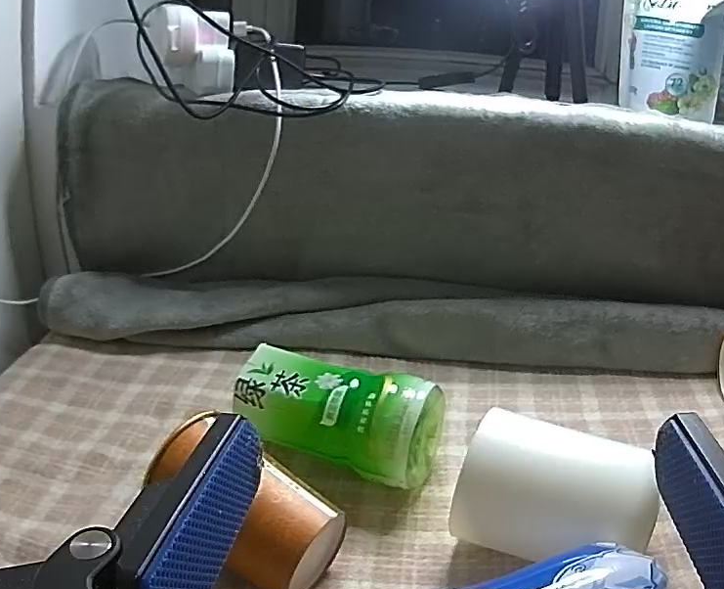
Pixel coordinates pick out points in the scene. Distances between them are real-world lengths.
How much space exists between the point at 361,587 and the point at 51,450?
0.223 m

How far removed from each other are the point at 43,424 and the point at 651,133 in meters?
0.500

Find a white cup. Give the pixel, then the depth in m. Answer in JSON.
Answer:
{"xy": [554, 490], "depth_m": 0.253}

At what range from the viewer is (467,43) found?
1150 millimetres

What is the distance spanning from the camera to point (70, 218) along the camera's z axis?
503 millimetres

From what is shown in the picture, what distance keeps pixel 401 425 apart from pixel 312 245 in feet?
0.713

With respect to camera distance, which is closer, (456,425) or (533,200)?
(456,425)

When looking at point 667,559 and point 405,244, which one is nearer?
point 667,559

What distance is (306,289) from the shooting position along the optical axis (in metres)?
0.484

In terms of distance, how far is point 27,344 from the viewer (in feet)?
1.750

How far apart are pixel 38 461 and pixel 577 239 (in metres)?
0.428

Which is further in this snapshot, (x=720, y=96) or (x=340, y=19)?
(x=340, y=19)

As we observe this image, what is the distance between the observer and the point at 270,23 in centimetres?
112.4

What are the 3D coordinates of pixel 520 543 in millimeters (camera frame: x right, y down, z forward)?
(71, 119, 262)

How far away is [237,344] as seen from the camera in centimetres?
47.4

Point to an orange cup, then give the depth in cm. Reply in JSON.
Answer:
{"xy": [276, 520], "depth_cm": 25.1}

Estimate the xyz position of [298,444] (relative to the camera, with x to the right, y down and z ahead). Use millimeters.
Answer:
(-38, 86, 340)

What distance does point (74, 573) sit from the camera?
0.074 m

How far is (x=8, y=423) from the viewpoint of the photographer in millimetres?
372

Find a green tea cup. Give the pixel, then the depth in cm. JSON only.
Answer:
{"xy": [344, 412], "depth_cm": 32.4}
